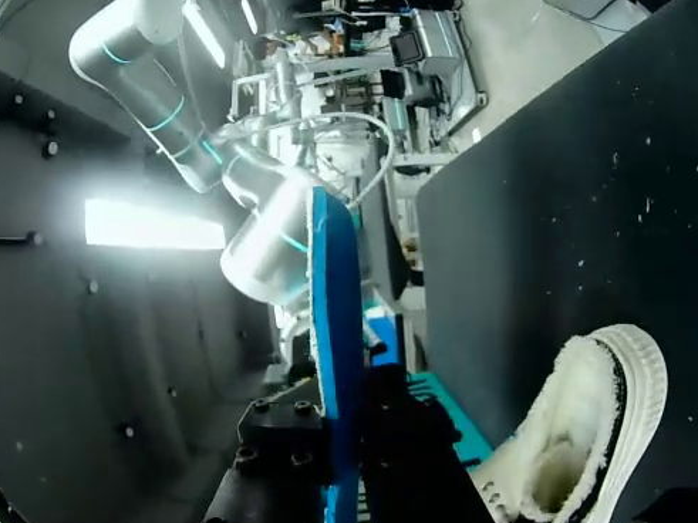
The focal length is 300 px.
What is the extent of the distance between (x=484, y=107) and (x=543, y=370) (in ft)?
5.633

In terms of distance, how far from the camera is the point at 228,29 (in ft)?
10.314

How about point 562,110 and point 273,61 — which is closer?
point 562,110

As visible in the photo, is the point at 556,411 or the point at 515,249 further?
the point at 515,249

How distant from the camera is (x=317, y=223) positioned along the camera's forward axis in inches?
3.40

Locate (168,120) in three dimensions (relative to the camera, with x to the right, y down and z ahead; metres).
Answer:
(-0.325, -0.259, 0.429)

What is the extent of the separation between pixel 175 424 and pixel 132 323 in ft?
4.312

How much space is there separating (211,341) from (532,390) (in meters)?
4.201

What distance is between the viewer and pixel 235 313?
4.535 meters

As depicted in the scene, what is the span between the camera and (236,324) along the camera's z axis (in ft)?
14.933

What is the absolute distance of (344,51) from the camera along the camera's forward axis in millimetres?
1883

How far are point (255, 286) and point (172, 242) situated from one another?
2.387 m

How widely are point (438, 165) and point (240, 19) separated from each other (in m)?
4.116

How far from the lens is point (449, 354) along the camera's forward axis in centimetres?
50.1

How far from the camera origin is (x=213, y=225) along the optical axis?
3.005 m

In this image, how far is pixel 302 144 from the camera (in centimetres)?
199.9

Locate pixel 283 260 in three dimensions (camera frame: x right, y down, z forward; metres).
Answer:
(-0.078, -0.001, 0.356)

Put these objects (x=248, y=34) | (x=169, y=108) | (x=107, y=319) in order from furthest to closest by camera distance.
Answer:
(x=248, y=34)
(x=107, y=319)
(x=169, y=108)

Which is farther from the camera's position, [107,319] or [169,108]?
[107,319]

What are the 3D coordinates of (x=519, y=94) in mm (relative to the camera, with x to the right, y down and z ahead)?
(811, -794, 1096)

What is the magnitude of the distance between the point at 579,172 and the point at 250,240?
0.347 m

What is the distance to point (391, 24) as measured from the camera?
173.3 centimetres

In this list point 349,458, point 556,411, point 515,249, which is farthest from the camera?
point 515,249
